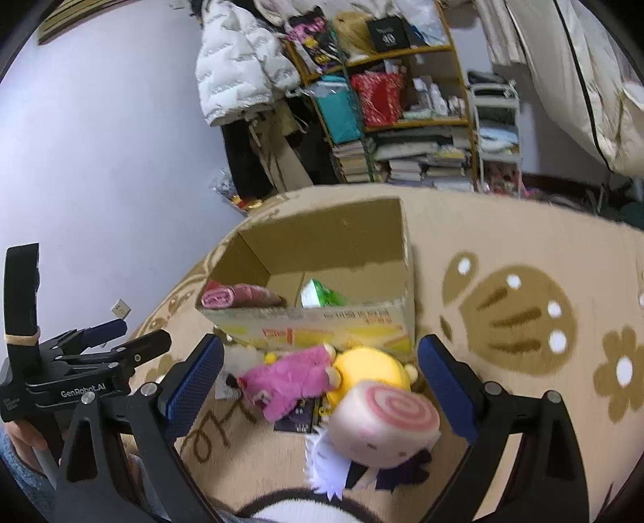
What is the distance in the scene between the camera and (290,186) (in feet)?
4.20

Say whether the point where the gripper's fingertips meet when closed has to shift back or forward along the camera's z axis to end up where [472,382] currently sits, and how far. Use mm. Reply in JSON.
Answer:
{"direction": "back", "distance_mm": 61}

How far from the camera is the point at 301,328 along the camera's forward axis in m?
0.24

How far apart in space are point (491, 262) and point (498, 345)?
0.409ft

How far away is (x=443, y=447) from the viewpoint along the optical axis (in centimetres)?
16.4

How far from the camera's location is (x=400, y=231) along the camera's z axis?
30.1cm

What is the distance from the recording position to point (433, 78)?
818 mm

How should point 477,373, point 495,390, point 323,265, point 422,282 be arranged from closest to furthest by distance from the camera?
point 495,390, point 477,373, point 422,282, point 323,265

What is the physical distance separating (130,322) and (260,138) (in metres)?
1.17

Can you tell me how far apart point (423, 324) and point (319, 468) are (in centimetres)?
19.5

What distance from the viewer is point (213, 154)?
120.8 centimetres

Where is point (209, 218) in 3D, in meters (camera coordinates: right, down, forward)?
(-0.627, -0.275, 1.290)

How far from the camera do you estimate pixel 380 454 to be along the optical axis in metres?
0.13

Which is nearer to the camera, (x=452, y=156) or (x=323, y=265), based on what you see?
(x=323, y=265)

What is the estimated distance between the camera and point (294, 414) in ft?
0.75

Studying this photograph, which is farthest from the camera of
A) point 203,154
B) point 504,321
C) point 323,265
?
point 203,154

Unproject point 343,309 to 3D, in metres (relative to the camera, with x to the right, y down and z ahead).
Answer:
(0.018, 0.035, 0.200)

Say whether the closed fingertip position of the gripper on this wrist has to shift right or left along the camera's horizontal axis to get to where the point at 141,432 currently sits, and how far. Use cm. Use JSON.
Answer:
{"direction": "left", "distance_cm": 5.1}

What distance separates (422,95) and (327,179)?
67.9cm

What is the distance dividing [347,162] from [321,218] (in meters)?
0.93

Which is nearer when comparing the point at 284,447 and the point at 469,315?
the point at 284,447

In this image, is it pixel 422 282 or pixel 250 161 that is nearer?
pixel 422 282

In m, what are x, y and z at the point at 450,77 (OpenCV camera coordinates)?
(0.591, -0.865, 0.771)

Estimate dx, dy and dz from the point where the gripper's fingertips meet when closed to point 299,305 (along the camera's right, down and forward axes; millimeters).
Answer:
(-32, 20, 228)

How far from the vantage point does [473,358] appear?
0.21 metres

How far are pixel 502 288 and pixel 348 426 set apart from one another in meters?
0.25

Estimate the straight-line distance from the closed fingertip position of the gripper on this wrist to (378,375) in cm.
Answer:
11.5
